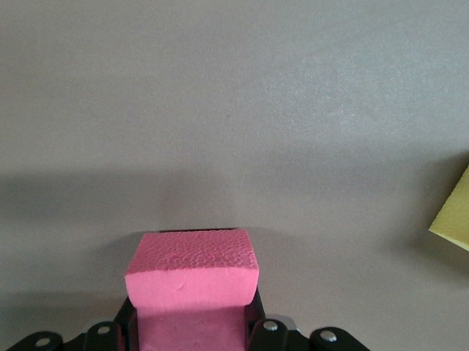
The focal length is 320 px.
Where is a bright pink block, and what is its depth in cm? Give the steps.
Position in the image: (192, 279)
Endpoints: (133, 304), (248, 304)
Span in the image = 248 − 133 = 115 px
True span ≈ 4.8 cm
Depth = focal length × true span ÷ span in the image = 320 × 4.8 ÷ 115 = 13.4 cm
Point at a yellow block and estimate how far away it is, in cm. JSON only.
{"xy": [454, 223], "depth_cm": 18.4}
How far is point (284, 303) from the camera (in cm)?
20.5
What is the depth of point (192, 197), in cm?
19.5
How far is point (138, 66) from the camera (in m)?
0.185
